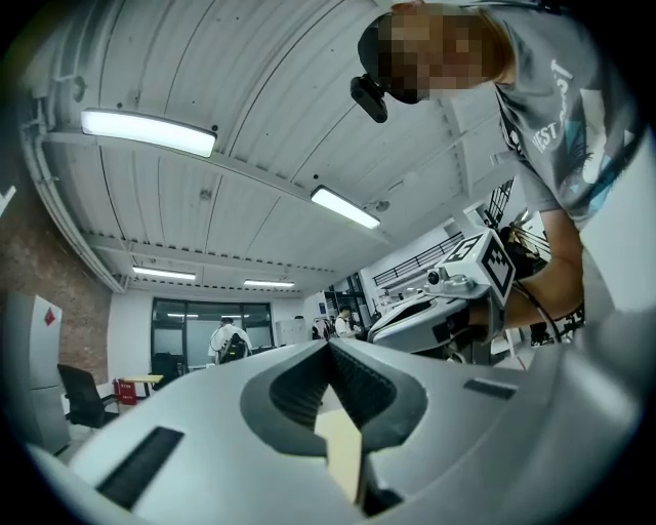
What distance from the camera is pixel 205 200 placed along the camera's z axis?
5.237 ft

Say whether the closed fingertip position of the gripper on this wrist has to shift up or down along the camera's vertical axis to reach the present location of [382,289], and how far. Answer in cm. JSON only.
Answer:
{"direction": "down", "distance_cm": 51.1}

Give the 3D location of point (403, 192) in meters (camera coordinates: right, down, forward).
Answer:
(1.264, -1.198, 2.301)

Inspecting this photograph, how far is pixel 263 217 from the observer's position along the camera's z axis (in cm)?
217.8

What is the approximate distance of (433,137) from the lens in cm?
143.0

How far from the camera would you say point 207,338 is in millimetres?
3532

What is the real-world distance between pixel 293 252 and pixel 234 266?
49.78 inches

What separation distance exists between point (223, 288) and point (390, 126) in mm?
5411

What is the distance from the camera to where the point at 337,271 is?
189.91 inches

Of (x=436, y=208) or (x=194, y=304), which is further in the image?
(x=194, y=304)

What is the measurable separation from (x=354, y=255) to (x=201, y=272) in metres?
3.87

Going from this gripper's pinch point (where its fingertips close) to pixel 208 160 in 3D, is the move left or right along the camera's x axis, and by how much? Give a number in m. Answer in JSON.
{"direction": "left", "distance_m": 1.068}

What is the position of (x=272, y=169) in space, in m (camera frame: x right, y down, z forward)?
(-0.627, -1.064, 1.534)

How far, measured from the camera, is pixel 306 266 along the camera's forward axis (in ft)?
13.15

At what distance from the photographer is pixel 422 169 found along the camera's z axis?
6.265ft

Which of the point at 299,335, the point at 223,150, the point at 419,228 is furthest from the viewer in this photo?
the point at 299,335

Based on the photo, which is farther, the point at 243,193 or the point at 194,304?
the point at 194,304

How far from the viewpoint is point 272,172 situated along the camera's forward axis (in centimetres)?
157.1

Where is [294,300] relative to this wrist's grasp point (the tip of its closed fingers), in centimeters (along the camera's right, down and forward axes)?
(-125.0, 134.9, 554.8)

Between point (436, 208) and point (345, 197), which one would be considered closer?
point (345, 197)

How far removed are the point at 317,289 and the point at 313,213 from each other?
131.65 inches

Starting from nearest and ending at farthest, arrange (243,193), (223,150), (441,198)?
(223,150) < (243,193) < (441,198)

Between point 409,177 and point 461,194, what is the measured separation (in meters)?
2.00

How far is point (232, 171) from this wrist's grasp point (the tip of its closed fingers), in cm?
166.4

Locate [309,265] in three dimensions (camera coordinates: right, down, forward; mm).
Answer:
(-487, 34, 4000)

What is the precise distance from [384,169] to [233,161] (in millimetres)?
1844

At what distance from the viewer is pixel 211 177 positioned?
54.23 inches
